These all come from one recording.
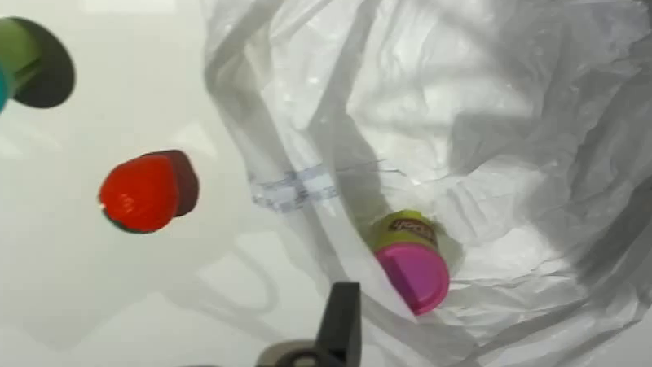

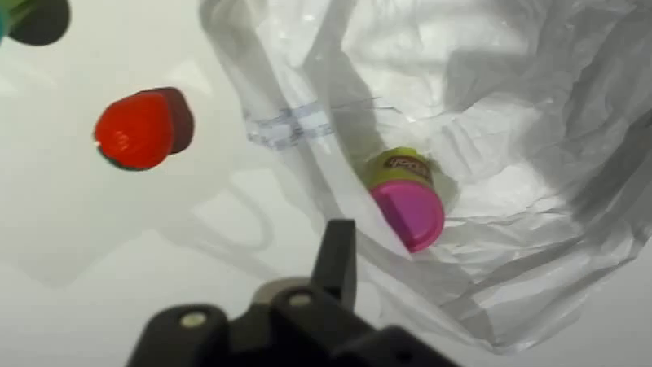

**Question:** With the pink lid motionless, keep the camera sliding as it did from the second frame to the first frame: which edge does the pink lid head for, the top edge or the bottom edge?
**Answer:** the bottom edge

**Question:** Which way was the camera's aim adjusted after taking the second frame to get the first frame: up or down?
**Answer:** up

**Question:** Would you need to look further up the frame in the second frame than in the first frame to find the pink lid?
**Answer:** yes

